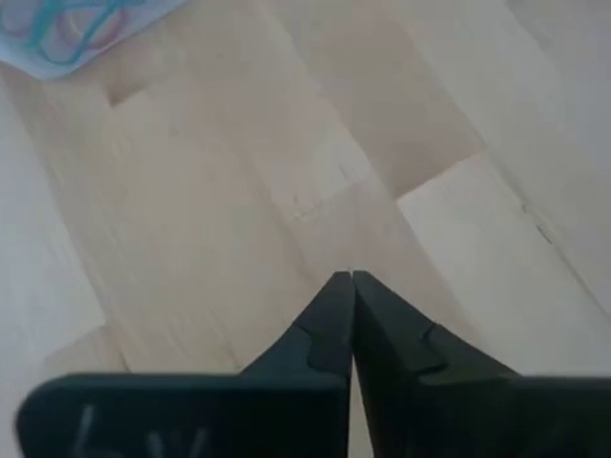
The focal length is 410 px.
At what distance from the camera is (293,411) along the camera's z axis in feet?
0.113

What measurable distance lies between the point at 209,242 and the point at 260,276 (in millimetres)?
29

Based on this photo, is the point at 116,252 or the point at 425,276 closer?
the point at 425,276

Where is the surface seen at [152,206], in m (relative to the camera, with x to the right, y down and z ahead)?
(-0.073, -0.011, 0.198)

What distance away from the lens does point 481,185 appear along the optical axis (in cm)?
17.7

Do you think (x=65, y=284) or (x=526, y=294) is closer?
(x=526, y=294)

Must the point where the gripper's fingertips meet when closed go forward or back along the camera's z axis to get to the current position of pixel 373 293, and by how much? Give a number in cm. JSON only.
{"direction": "back", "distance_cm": 1.9}

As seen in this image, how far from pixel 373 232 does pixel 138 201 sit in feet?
0.368

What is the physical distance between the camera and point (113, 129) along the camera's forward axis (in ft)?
0.684

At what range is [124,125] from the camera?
8.19 inches

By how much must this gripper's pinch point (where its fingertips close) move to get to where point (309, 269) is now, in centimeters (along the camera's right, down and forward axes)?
(-1.0, -0.1, 7.3)

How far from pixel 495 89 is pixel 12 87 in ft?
0.805

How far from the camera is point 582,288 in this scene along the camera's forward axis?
0.164 metres

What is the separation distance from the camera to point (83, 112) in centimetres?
21.3

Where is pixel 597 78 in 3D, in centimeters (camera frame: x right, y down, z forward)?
(12.8, -6.6, 17.8)

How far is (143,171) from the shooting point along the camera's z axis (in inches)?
7.96

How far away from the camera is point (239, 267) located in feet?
0.612

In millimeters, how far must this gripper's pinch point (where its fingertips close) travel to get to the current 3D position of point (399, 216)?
80

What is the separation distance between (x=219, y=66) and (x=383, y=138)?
8.9cm

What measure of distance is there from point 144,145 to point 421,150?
0.434ft

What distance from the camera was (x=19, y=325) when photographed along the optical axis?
0.197 meters

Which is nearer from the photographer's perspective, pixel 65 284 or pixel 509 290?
pixel 509 290

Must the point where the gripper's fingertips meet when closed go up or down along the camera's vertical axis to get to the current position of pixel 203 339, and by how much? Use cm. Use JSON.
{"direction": "down", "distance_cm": 3.0}

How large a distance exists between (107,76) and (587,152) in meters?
0.230

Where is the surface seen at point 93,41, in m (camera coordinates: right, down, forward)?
(-0.109, -0.096, 0.213)
